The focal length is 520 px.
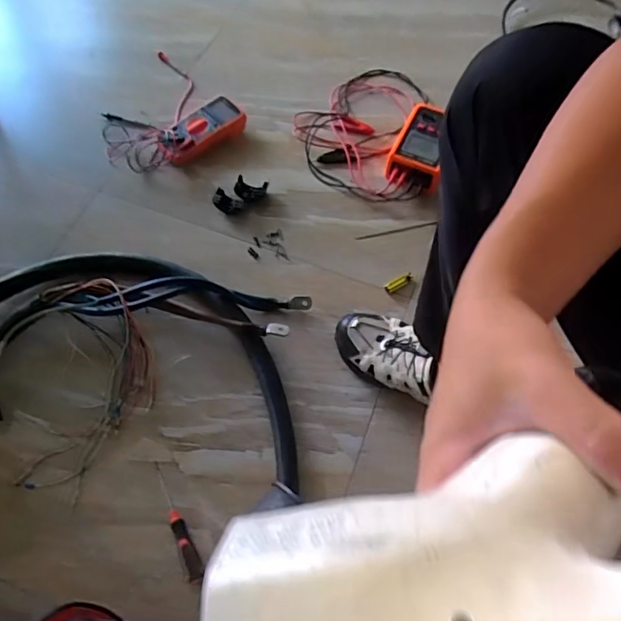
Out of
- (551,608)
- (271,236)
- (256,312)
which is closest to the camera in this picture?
(551,608)

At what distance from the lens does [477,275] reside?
27.4 centimetres

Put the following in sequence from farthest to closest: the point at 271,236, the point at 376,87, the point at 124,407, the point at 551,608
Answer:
the point at 376,87
the point at 271,236
the point at 124,407
the point at 551,608

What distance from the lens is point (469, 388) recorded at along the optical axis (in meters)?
0.240

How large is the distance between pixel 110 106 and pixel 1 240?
37.8 cm

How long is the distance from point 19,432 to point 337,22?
45.26 inches

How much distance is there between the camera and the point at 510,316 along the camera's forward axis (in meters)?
0.248

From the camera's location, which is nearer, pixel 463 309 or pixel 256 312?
pixel 463 309

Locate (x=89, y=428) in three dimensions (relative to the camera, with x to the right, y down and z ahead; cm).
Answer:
(-32.3, 17.3, 76.3)

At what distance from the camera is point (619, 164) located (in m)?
0.302

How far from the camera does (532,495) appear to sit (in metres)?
0.188

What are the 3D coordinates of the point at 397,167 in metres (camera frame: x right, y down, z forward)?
(0.164, -0.269, 0.986)

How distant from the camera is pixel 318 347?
844 mm

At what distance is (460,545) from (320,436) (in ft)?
2.032

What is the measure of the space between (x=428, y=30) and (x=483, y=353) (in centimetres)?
121.4

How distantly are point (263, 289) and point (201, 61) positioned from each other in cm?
67.2

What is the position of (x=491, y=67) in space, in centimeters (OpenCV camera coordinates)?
(14.1, -19.0, 41.0)

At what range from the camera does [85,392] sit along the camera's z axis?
0.787 m

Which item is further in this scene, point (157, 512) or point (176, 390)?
point (176, 390)

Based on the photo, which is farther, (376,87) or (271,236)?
(376,87)

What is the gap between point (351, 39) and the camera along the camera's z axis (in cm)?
126.3

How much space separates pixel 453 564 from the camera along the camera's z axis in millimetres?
154

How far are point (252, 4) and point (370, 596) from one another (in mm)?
1425
